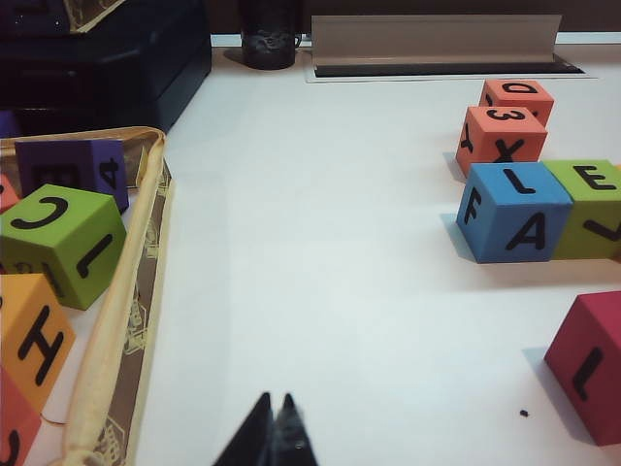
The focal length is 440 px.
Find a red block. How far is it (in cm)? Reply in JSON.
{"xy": [501, 92], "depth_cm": 41.6}
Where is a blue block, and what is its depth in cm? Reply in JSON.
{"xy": [514, 209], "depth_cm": 27.6}
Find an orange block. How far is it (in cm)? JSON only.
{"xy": [499, 135], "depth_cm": 35.3}
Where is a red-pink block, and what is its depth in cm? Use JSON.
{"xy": [583, 356], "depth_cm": 21.0}
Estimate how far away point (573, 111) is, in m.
0.511
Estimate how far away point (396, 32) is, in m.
0.639
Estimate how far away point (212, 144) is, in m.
0.439
